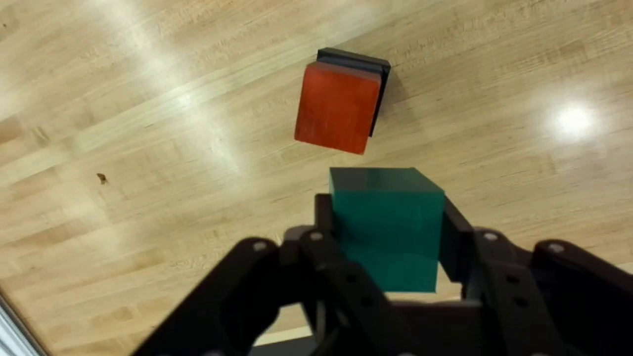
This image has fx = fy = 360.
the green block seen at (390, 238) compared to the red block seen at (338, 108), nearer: the green block
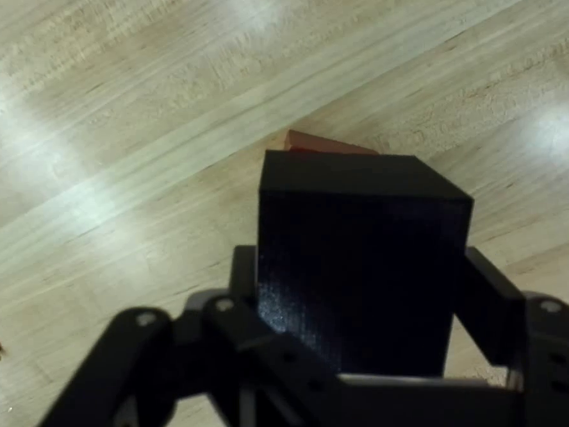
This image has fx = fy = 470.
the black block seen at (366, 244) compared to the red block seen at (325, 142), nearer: the black block
